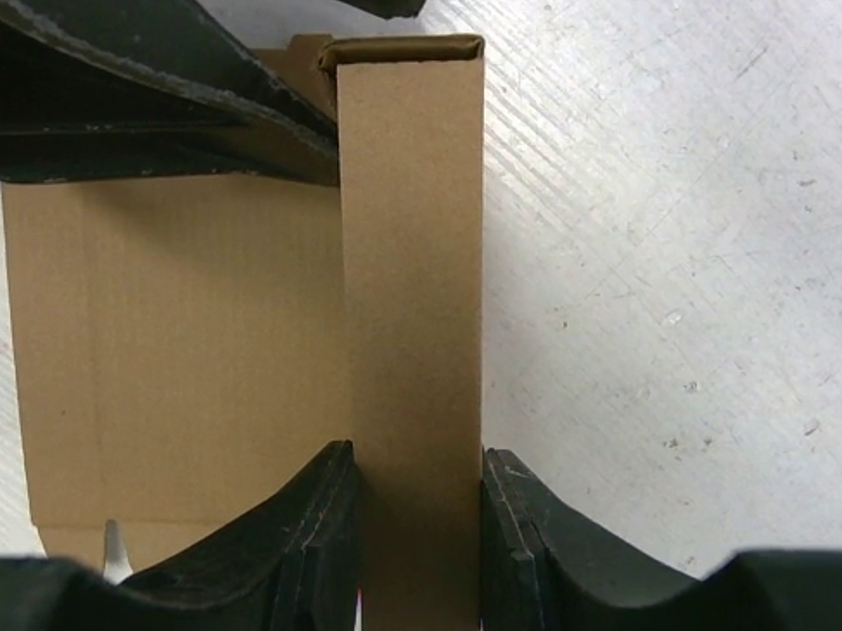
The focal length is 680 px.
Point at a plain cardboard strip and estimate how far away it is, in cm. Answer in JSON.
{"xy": [412, 116], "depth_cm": 11.1}
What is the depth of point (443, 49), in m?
0.109
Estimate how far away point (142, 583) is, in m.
0.071
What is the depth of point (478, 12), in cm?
18.3
